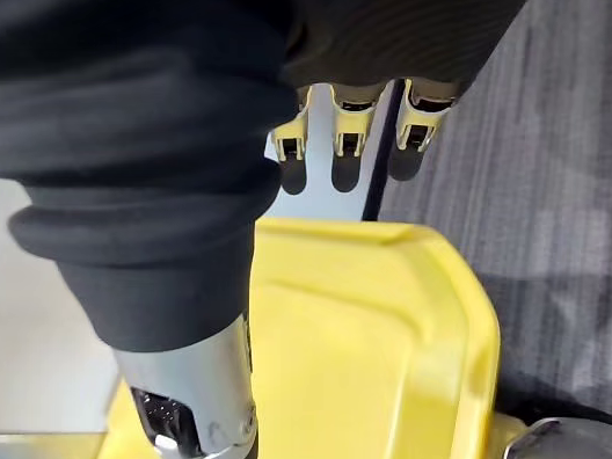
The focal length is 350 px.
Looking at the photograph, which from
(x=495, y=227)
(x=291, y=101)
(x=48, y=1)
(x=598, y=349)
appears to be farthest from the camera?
(x=495, y=227)

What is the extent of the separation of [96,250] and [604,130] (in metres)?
0.751

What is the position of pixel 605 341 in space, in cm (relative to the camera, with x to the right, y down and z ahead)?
(40.4, 15.2, 47.6)

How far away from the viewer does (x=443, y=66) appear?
0.254 feet

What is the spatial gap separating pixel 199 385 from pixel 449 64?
0.081 metres

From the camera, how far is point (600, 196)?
549 mm

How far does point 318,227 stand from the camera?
28.5 cm

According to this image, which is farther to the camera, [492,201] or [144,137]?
[492,201]

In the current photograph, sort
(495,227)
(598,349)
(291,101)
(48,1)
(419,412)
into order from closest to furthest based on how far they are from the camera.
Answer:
(48,1), (291,101), (419,412), (598,349), (495,227)

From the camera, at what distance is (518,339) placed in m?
0.537

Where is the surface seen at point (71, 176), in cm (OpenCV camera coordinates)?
(-3.0, -0.7, 4.5)

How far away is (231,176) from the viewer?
52mm

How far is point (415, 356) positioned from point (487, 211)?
0.524 metres

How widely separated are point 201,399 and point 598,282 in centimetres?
62.5

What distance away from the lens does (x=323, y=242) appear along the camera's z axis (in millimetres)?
273

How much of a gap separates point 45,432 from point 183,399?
0.372m

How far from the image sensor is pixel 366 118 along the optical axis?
130 millimetres

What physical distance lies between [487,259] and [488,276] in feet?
0.103

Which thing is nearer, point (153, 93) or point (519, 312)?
point (153, 93)

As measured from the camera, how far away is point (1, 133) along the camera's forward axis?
0.043 metres

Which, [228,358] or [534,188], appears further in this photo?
[534,188]

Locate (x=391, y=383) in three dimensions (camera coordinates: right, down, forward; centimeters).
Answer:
(5.0, 9.1, 20.3)

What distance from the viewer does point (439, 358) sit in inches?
7.79
